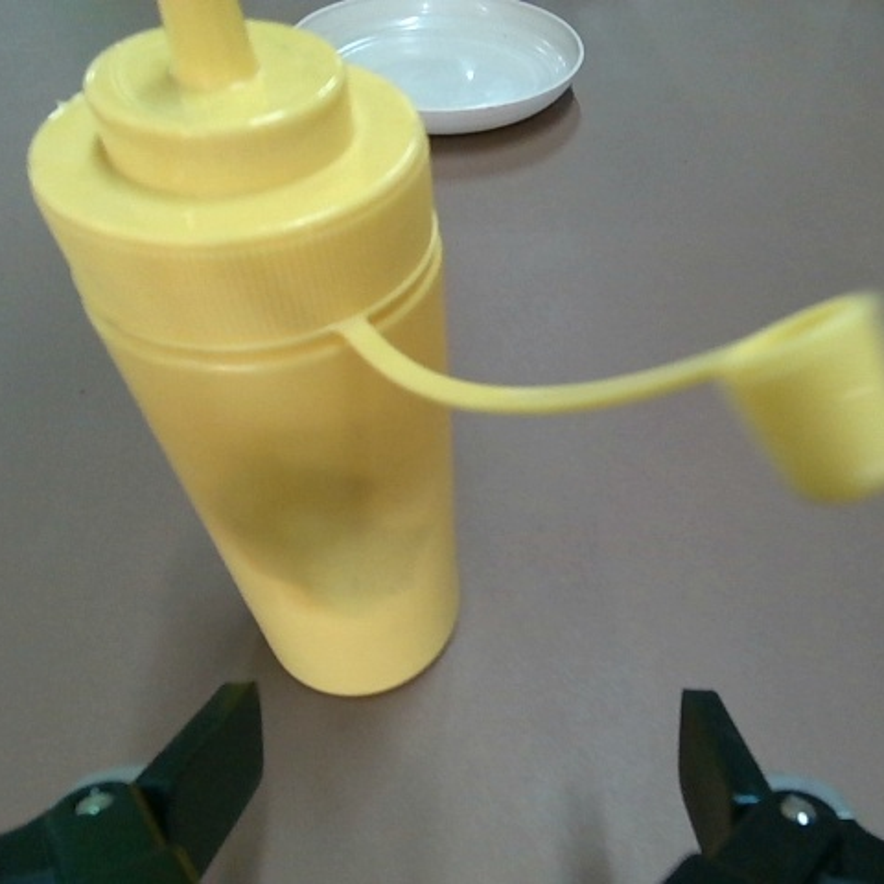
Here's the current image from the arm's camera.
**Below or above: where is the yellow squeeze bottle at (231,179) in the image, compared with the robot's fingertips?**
above

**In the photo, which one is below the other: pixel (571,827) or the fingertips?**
pixel (571,827)

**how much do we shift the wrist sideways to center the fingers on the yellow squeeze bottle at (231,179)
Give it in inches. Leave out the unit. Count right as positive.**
-1.2

